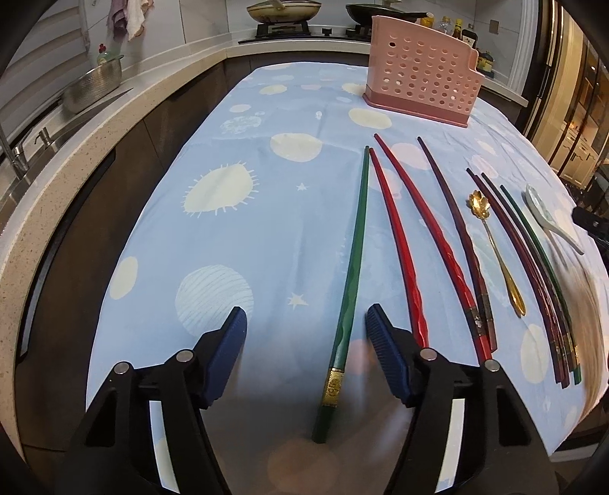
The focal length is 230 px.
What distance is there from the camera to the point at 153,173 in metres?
0.350

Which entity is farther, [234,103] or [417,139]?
[234,103]

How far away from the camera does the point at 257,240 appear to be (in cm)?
15.1

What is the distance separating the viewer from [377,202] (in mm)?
170

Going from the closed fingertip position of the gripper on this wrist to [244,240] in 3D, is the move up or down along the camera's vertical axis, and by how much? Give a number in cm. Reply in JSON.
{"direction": "up", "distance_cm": 3.9}

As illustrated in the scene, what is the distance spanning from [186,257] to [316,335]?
0.097 metres

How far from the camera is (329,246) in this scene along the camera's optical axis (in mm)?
148

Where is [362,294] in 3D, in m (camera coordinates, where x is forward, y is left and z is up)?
(0.129, -0.033, -0.027)

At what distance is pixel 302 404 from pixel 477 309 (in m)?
0.123

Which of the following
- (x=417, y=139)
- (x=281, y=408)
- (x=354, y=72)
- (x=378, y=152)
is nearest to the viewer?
(x=281, y=408)

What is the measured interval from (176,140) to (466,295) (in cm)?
54.7

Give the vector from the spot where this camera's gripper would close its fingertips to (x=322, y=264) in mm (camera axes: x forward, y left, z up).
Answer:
(10, -11, 25)

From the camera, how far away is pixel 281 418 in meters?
0.091

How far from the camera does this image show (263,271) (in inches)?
5.43

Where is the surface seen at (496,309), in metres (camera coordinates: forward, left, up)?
(0.118, -0.133, -0.043)

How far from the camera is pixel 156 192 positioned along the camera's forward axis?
185mm

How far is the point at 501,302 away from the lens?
0.396 feet

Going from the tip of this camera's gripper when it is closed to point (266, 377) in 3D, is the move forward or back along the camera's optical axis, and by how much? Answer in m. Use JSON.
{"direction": "back", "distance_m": 0.027}

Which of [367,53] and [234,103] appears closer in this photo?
[234,103]

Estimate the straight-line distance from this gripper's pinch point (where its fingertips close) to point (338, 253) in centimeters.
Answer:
4.0

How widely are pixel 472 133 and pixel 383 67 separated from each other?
0.589ft

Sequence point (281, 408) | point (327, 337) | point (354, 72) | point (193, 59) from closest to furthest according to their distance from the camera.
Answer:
point (281, 408) → point (327, 337) → point (354, 72) → point (193, 59)

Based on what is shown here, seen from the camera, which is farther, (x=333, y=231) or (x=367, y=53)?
(x=367, y=53)

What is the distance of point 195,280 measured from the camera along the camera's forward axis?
133mm

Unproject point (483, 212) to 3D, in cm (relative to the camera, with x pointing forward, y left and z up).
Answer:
(16.9, -16.5, 3.2)

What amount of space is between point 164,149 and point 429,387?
509 millimetres

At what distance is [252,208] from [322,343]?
105 mm
